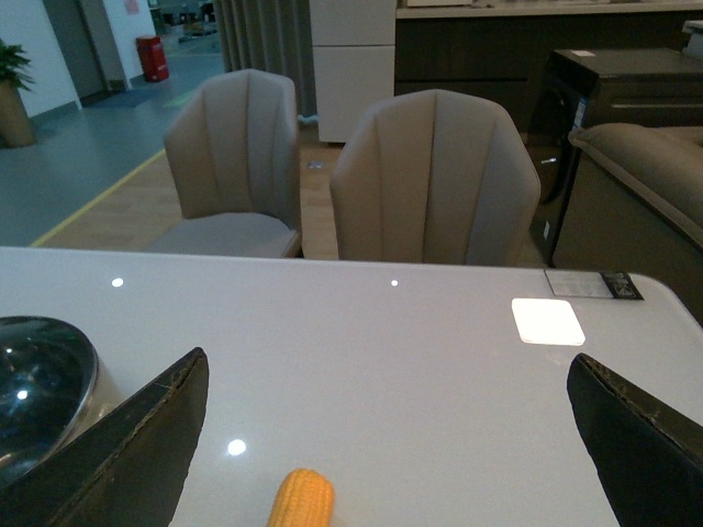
- the corn left-right offset relative to the gripper (centimeters; positive means right): -5
- the corn up/down from approach axis (gripper frame) (centimeters; use signs: + is down): 30
- TCP advance needed to reach the corn (centimeters): 15
